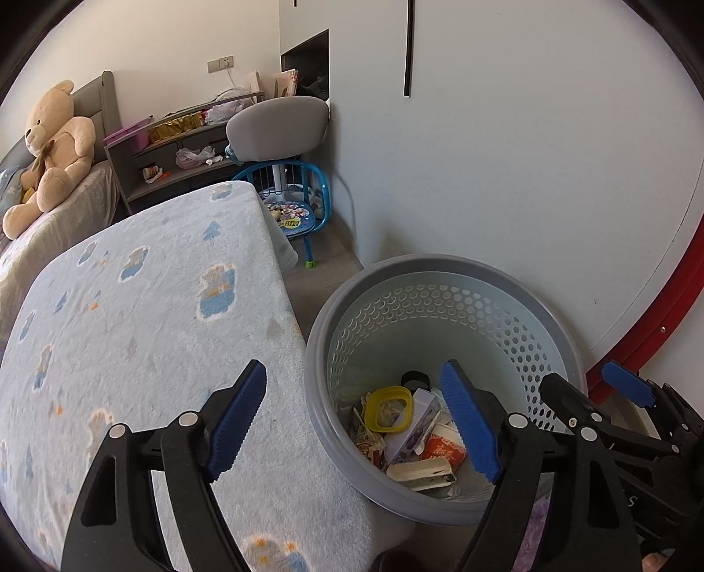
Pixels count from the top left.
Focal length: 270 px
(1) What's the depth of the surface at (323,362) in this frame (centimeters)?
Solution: 19.2 centimeters
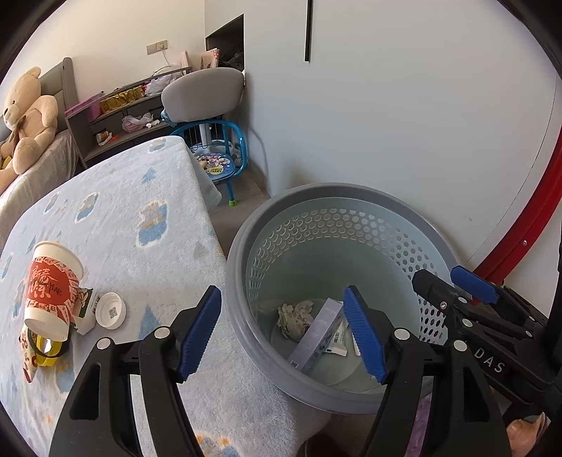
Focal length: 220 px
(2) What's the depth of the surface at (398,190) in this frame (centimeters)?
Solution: 34.6 centimeters
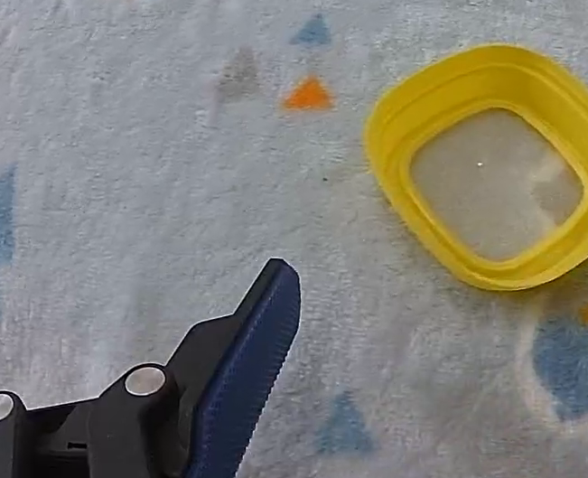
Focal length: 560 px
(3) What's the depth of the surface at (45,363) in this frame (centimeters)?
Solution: 14.9 centimeters
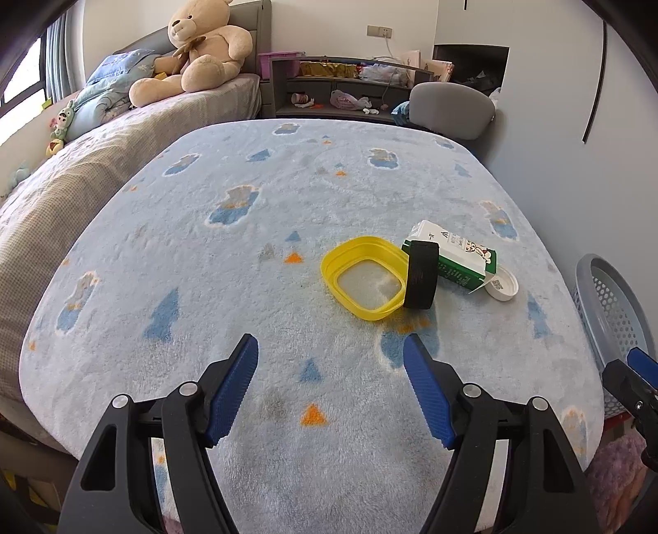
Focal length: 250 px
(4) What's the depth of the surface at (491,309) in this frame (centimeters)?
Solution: 19.3 centimeters
